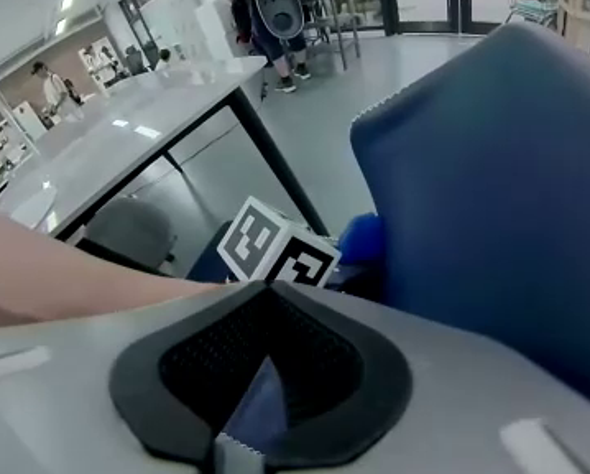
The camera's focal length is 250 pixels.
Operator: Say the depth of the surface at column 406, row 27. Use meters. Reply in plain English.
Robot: From the lens, the surface at column 406, row 27 is about 2.097 m away.
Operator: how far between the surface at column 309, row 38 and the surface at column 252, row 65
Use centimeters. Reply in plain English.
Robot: From the surface at column 309, row 38 to the surface at column 252, row 65 it is 297.9 cm.
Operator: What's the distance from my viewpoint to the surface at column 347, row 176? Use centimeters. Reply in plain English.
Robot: Looking through the camera, the surface at column 347, row 176 is about 126.3 cm away.
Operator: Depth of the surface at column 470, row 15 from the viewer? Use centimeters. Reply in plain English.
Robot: The camera is separated from the surface at column 470, row 15 by 163.3 cm.
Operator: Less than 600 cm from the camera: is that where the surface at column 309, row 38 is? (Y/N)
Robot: Y
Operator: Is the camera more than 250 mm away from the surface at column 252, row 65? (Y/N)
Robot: Y
